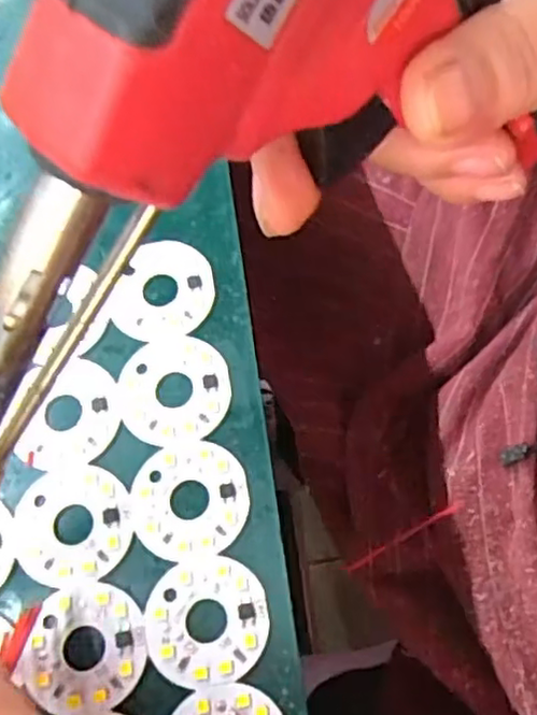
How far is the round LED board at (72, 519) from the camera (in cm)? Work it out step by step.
Edges: (74, 465), (74, 580)
Physical size ~ 3.0 cm
Size in the image = 580 - 465 = 115 px
Focal length ~ 700 px
Depth = focal length * physical size / size in the image = 700 * 3.0 / 115 = 18.3 cm
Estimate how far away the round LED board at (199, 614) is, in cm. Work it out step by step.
Edges: (199, 558), (199, 690)
Physical size ~ 3.3 cm
Size in the image = 690 - 558 = 132 px
Depth = focal length * physical size / size in the image = 700 * 3.3 / 132 = 17.5 cm
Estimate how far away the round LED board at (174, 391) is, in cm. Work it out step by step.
Edges: (117, 389), (231, 389)
Physical size ~ 3.1 cm
Size in the image = 231 - 117 = 114 px
Depth = focal length * physical size / size in the image = 700 * 3.1 / 114 = 19.0 cm
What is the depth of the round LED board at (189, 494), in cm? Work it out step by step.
Edges: (129, 501), (250, 501)
Physical size ~ 3.2 cm
Size in the image = 250 - 129 = 121 px
Depth = focal length * physical size / size in the image = 700 * 3.2 / 121 = 18.5 cm
